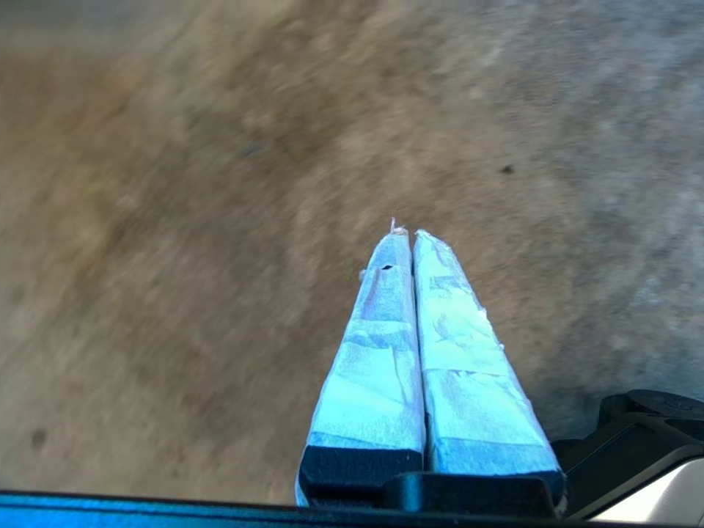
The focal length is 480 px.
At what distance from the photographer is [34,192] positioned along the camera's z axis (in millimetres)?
544

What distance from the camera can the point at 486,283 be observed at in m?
0.54

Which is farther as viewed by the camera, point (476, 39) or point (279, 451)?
point (279, 451)

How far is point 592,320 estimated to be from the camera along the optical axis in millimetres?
538

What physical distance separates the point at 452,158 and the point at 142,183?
1.148ft

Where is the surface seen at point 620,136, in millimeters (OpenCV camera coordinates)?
(302, -143, 523)

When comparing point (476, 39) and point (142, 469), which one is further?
point (142, 469)

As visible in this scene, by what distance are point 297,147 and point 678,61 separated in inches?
17.14

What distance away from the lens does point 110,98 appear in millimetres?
534

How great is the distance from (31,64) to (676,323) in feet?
2.59

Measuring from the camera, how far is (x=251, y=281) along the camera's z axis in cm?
54.4

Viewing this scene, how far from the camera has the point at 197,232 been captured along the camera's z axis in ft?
1.78

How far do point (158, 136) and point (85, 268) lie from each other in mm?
173

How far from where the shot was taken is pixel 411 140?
52.9 cm

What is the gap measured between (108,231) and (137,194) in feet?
0.18

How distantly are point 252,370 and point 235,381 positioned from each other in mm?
25

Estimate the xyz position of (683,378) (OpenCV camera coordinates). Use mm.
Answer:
(391, 134, 540)

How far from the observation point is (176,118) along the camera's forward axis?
533mm

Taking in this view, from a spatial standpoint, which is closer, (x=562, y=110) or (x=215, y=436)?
(x=562, y=110)

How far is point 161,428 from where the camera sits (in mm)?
559

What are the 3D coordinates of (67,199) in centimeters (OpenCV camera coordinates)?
(-32.3, -7.3, 54.3)
